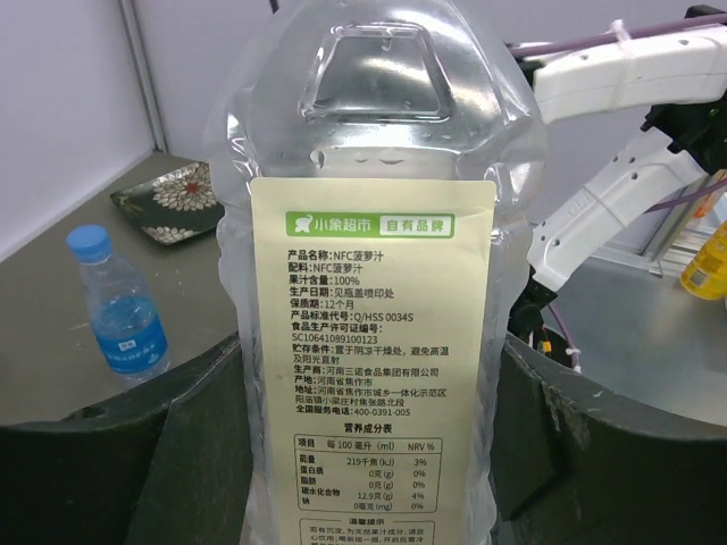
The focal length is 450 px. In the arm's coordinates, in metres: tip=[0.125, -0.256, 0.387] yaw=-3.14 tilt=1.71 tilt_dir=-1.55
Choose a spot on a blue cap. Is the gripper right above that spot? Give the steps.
Blue cap: pixel (89, 243)
Spot straight below the gripper: (372, 330)
Error right in the picture ≈ -0.248 m
Error up in the picture ≈ 0.209 m
Picture right, in the arm's axes = (cos(yaw), sin(yaw)) = (cos(-3.14), sin(-3.14)) = (-1.000, -0.002)
Picture up, in the arm's axes = (-sin(yaw), cos(yaw)) = (0.002, -1.000)
Move = error right × picture right + error up × picture up = -0.248 × (-1.000, -0.002) + 0.209 × (0.002, -1.000) = (0.248, -0.209) m
Target = tip + move = (0.125, -0.256) + (0.248, -0.209) = (0.373, -0.465) m
Length of the move = √(0.248² + (-0.209)²) = 0.324 m
Lined up (within 0.02 m)? 0.324 ≥ 0.02, so no
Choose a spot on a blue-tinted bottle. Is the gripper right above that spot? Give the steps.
Blue-tinted bottle: pixel (122, 311)
Spot straight below the gripper: (372, 330)
Error right in the picture ≈ -0.240 m
Error up in the picture ≈ 0.202 m
Picture right, in the arm's axes = (cos(yaw), sin(yaw)) = (cos(-3.14), sin(-3.14)) = (-1.000, -0.002)
Picture up, in the arm's axes = (-sin(yaw), cos(yaw)) = (0.002, -1.000)
Move = error right × picture right + error up × picture up = -0.240 × (-1.000, -0.002) + 0.202 × (0.002, -1.000) = (0.240, -0.202) m
Target = tip + move = (0.125, -0.256) + (0.240, -0.202) = (0.365, -0.458) m
Length of the move = √(0.240² + (-0.202)²) = 0.314 m
Lined up (within 0.02 m)? 0.314 ≥ 0.02, so no
